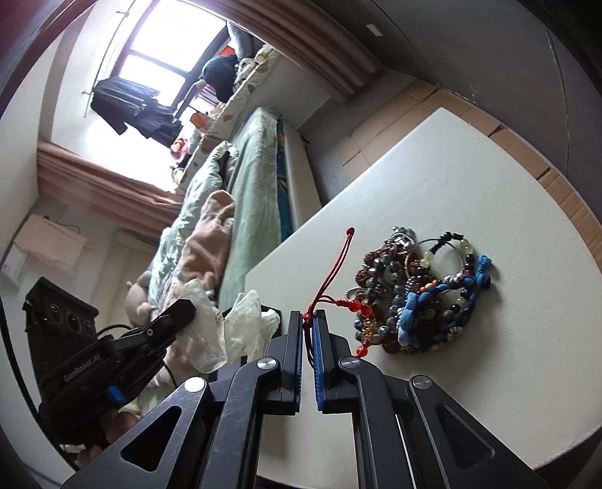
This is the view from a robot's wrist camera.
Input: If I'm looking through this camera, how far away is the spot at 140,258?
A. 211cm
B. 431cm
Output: A
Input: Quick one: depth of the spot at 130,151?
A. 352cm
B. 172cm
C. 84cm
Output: B
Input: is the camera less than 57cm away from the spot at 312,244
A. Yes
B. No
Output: A
